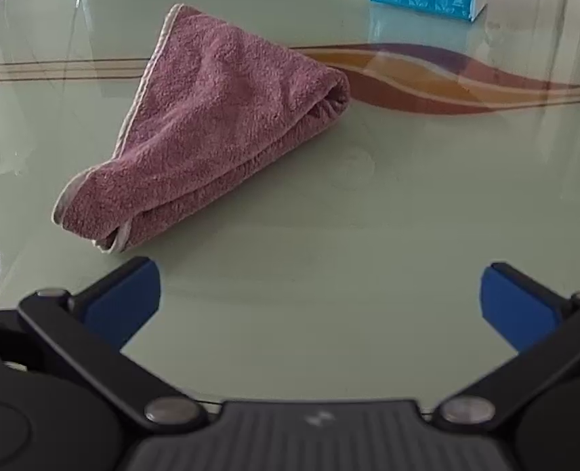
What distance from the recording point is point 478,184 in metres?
0.327

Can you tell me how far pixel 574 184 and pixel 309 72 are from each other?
0.211m

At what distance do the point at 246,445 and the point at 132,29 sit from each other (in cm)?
59.4

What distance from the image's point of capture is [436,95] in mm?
410

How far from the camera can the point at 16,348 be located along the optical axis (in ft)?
0.263

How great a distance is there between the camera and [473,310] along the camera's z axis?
0.258m

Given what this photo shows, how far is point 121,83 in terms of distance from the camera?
0.452 meters

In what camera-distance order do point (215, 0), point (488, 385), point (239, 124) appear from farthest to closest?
point (215, 0)
point (239, 124)
point (488, 385)

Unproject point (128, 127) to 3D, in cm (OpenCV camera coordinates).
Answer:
(-11.5, -7.4, 33.9)

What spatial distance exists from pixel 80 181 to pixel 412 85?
0.292 meters

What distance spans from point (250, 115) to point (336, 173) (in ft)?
0.235

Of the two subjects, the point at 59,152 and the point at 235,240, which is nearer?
the point at 235,240

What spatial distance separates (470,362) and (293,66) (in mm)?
245

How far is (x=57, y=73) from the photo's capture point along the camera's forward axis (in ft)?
1.584

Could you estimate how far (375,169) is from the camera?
34.4 cm

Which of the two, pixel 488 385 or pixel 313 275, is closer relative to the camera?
pixel 488 385

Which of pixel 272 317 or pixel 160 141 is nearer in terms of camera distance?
pixel 272 317

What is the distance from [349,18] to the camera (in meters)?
0.533

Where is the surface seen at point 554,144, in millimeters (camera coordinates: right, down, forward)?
(207, -65, 352)

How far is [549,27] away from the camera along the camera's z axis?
0.508 m

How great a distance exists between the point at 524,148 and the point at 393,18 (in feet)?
0.864

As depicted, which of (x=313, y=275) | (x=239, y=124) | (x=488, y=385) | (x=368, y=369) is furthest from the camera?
(x=239, y=124)

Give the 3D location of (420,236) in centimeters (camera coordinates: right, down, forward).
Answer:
(7.9, 0.1, 29.9)
